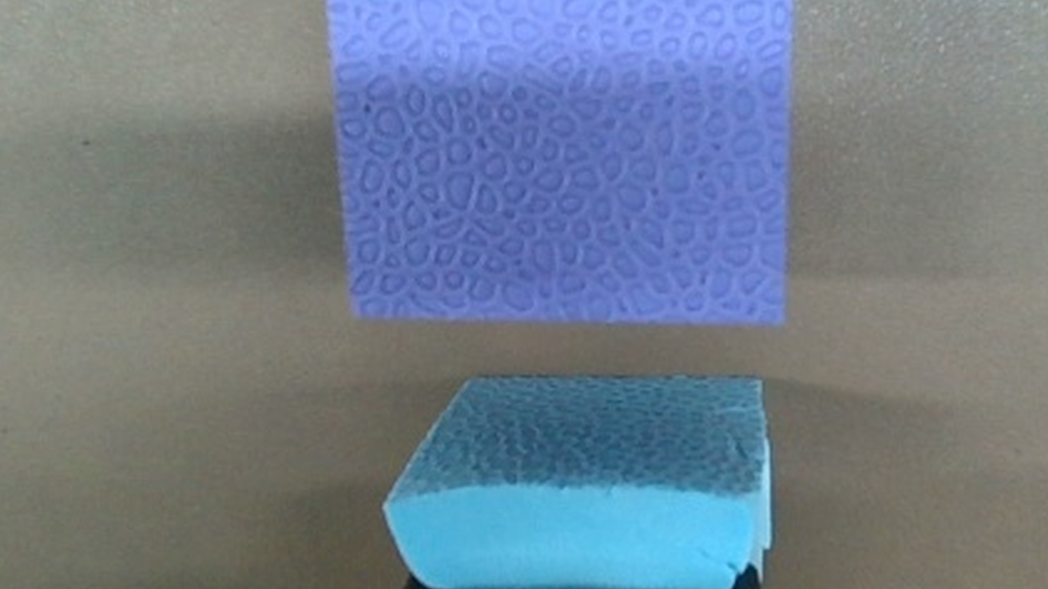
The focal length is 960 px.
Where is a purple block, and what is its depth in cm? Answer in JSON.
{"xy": [560, 28], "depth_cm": 16.7}
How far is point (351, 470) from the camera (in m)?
0.19
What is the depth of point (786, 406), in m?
0.18
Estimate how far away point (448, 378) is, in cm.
18.8
